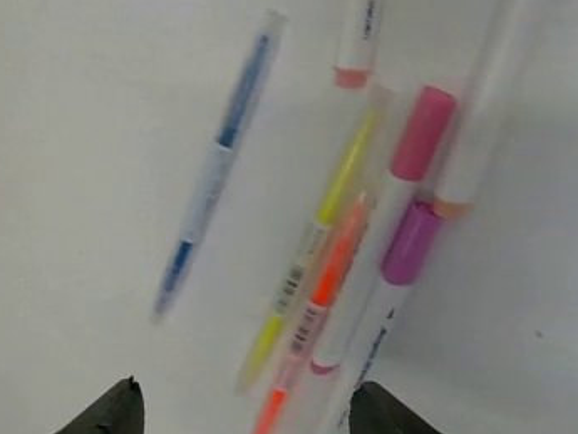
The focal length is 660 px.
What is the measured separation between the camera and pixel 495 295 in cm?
23.5

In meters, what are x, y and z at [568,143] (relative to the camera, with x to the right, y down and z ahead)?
(0.087, -0.022, 0.212)

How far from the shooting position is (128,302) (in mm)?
322

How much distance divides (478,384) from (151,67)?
18.2 cm

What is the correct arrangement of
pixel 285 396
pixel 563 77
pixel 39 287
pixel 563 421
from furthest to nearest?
pixel 39 287 → pixel 285 396 → pixel 563 421 → pixel 563 77

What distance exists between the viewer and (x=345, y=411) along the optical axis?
27.6 centimetres

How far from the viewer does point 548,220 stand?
0.22 meters

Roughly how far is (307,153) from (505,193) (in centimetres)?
7.3

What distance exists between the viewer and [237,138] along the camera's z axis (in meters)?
0.27

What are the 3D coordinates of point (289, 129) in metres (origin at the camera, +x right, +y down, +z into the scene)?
(0.000, -0.032, 0.256)

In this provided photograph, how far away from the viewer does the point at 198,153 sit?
27.9cm

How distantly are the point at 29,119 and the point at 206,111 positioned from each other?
10.5cm

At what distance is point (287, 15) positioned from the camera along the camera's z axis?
24.5cm

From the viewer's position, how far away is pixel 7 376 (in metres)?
0.39

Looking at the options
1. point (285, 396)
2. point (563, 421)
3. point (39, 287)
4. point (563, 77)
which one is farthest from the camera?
point (39, 287)

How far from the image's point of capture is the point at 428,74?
0.23m

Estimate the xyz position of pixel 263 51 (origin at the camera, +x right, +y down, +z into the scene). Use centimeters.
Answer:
(-1.0, -6.1, 25.3)

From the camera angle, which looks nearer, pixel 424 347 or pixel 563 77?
pixel 563 77

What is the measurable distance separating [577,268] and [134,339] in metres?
0.21

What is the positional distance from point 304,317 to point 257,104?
0.287 ft

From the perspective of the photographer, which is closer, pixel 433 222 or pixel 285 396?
pixel 433 222

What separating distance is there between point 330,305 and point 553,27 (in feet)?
0.41

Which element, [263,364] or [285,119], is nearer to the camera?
[285,119]
